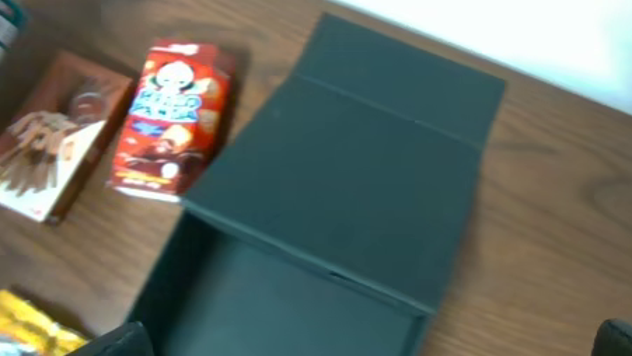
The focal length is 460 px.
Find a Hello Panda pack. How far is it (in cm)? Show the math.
Position in the image: (171, 124)
Opposite edges: (152, 196), (195, 44)
Size in pixels = √((195 − 152)² + (196 − 44)²) = 158 px
Actual size ≈ 14.3 cm
Depth = focal length × actual size / size in pixels = 460 × 14.3 / 158 = 41.6 cm
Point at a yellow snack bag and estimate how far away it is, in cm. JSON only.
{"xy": [13, 341], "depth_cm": 35.8}
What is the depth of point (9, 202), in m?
0.386
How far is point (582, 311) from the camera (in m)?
0.395
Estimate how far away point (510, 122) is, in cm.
44.0
